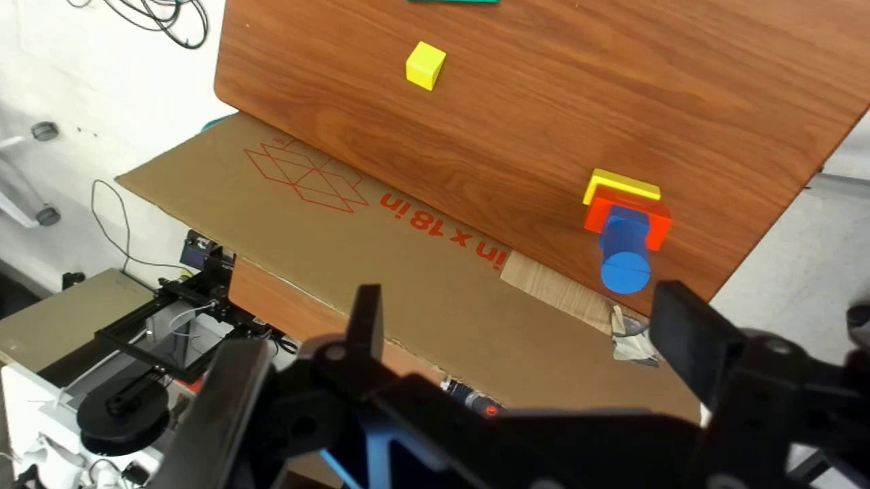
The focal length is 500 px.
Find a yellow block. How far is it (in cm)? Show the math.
Position in the image: (427, 56)
Opposite edges: (415, 84), (432, 46)
Apparent size = √((432 - 415)² + (84 - 46)²) = 42 px
Real size ≈ 3.9 cm
Depth = focal length × real size / apparent size = 500 × 3.9 / 42 = 46.4 cm
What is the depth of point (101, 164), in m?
1.971
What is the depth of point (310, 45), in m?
0.532
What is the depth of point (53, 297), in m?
2.003
